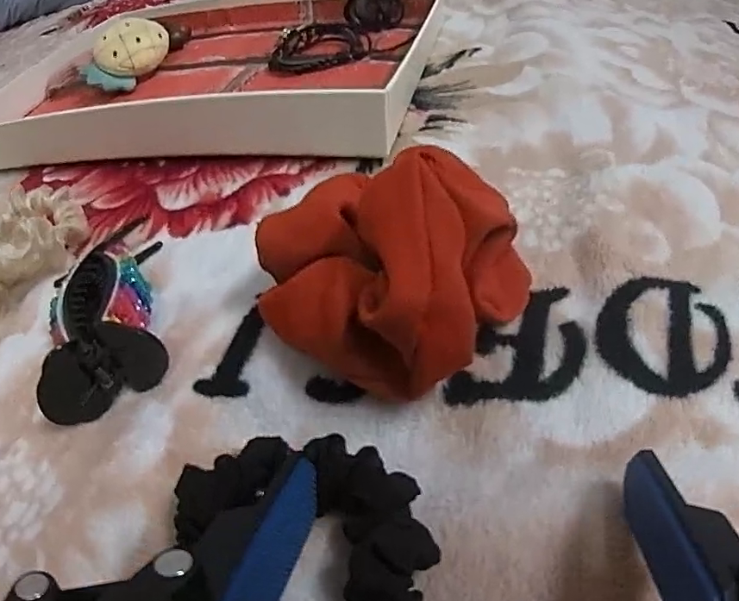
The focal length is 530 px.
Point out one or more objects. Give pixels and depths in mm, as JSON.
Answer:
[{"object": "black scrunchie", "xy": [380, 544], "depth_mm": 104}]

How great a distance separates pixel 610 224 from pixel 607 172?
4.0cm

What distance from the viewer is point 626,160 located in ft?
0.728

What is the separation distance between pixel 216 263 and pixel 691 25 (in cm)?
47.9

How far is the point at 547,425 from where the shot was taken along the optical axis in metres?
0.134

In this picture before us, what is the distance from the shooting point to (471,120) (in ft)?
0.868

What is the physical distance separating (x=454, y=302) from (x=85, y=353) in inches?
4.40

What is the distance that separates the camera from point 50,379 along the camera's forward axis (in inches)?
5.61

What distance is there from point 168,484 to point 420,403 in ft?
0.245

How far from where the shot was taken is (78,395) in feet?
0.483

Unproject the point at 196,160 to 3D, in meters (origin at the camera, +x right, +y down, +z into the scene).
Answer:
(-0.094, -0.073, 0.265)

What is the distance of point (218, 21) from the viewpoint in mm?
432

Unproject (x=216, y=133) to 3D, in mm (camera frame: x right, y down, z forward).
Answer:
(-78, -82, 247)

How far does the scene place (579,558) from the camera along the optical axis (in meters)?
0.105

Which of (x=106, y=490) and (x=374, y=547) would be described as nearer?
(x=374, y=547)

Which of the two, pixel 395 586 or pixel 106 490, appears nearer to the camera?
pixel 395 586

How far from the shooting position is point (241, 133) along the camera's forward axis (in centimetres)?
24.4

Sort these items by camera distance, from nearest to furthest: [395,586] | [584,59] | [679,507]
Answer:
[679,507] → [395,586] → [584,59]
